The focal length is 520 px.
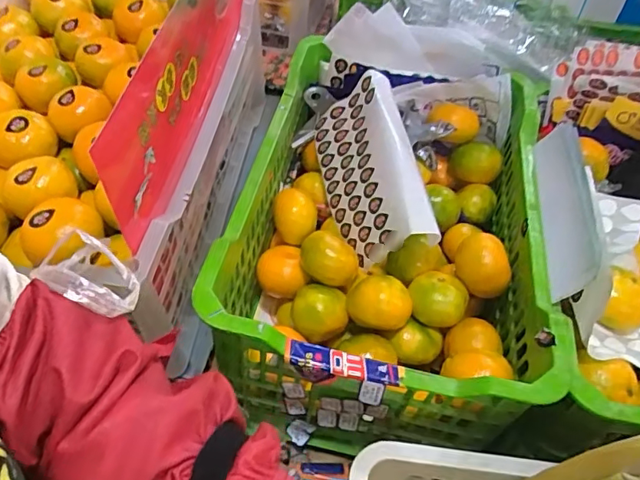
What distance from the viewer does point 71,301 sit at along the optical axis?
1.020 ft

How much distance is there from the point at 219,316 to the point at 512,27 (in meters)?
0.64

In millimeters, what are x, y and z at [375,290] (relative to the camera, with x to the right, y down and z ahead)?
(56, 50, 520)

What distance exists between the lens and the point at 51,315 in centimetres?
30.3

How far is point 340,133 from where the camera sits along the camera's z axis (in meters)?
0.64

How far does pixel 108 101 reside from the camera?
0.58 m

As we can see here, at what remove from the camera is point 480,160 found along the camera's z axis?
0.68 meters

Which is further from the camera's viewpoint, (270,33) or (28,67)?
(270,33)

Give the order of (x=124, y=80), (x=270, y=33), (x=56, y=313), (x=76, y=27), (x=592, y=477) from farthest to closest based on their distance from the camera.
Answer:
(x=270, y=33) > (x=76, y=27) > (x=124, y=80) > (x=592, y=477) > (x=56, y=313)

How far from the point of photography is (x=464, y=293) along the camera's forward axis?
546 mm

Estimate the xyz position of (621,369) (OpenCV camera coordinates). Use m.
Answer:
(0.260, 0.112, 0.448)

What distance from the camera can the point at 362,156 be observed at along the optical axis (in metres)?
0.59

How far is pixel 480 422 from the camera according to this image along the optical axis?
476mm

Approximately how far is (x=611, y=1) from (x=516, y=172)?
442 millimetres

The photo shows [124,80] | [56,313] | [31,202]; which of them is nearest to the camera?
[56,313]

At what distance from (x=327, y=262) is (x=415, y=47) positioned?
34.1 centimetres

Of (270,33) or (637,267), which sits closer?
(637,267)

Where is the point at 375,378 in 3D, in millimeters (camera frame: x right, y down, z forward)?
(45, 112, 420)

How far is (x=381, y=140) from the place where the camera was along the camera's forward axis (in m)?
0.58

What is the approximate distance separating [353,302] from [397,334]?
0.06 meters

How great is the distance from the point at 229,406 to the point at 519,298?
0.33 meters

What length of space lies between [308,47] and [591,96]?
0.38m

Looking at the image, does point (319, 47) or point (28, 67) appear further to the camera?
point (319, 47)
